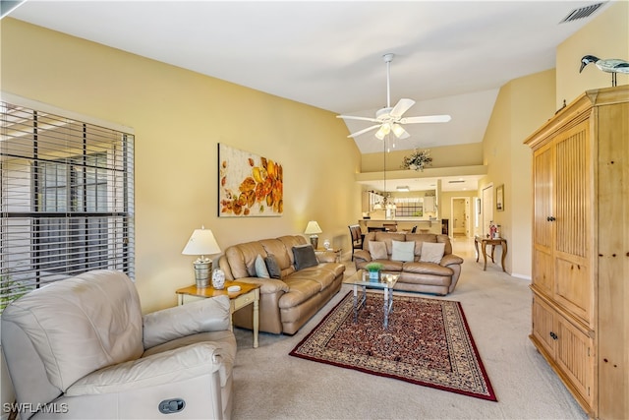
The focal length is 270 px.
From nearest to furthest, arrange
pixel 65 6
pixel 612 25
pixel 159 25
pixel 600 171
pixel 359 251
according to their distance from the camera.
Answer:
pixel 600 171
pixel 65 6
pixel 159 25
pixel 612 25
pixel 359 251

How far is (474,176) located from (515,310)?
4964mm

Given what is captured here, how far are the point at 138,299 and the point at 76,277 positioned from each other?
1.40ft

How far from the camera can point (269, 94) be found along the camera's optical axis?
4398 mm

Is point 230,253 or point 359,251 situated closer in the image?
point 230,253

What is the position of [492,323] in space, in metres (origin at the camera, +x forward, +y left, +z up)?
(3.22, -2.12, -1.34)

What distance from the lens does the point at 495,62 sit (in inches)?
154

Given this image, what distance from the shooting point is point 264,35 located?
108 inches

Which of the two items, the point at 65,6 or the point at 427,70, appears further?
the point at 427,70

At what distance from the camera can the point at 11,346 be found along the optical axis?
120cm

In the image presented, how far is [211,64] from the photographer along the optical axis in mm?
3172

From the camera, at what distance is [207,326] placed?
1898 millimetres

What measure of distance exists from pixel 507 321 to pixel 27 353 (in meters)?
4.21

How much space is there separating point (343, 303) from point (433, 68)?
3591mm

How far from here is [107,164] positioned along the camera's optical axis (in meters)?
2.45

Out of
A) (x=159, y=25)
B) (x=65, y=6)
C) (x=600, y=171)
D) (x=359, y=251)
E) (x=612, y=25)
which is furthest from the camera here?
(x=359, y=251)

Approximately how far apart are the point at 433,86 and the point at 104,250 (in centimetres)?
503

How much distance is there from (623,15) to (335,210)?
17.3ft

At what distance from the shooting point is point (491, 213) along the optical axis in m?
6.92

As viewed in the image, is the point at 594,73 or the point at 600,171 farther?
the point at 594,73

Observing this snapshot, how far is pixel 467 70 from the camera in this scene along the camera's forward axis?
4.03 meters

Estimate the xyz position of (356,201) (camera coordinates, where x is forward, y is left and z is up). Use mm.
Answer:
(8562, -1321, 280)

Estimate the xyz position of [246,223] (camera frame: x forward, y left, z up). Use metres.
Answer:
(3.93, 0.99, -0.20)
